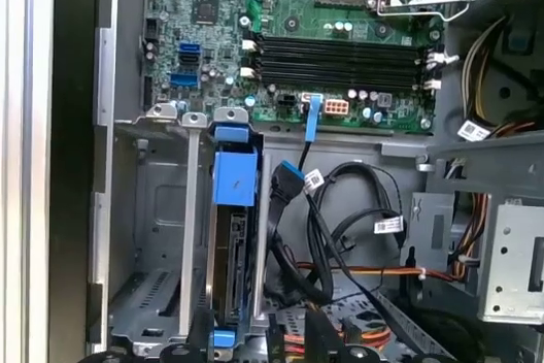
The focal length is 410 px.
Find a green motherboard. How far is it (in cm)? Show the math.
Pixel: (259, 35)
Edges: (144, 29), (430, 48)
Size in pixels = sqrt((430 - 144)^2 + (48 - 29)^2) = 287 px
Actual size ≈ 22.8 cm
Distance = focal length * actual size / size in pixels = 410 * 22.8 / 287 = 32.6 cm
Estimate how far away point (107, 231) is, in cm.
19.9
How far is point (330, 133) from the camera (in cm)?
35.1
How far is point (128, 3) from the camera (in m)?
0.269
